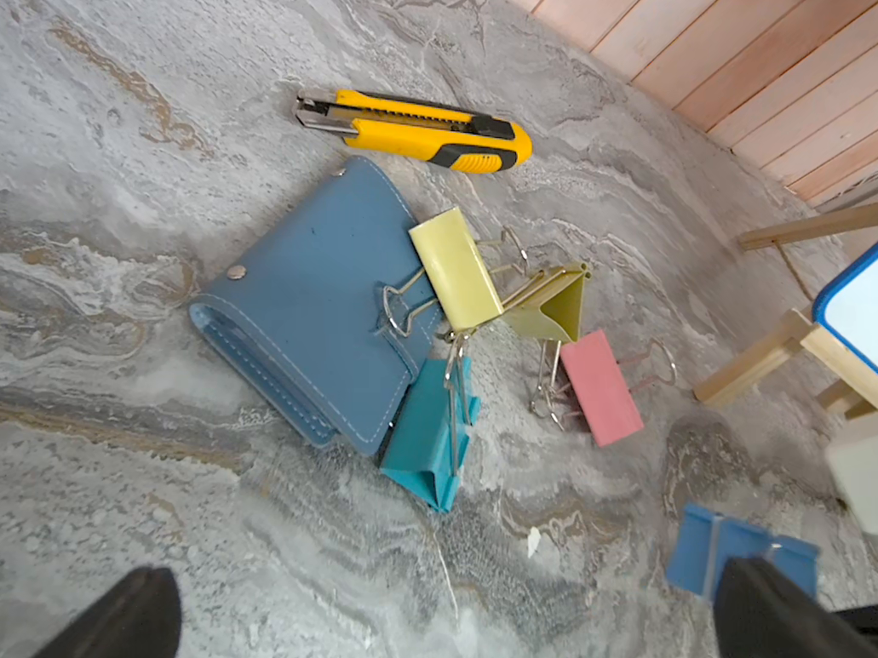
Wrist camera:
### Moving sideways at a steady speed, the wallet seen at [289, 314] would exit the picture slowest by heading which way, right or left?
right

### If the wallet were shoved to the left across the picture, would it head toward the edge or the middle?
the edge

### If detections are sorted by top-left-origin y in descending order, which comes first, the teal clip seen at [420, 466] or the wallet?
the teal clip

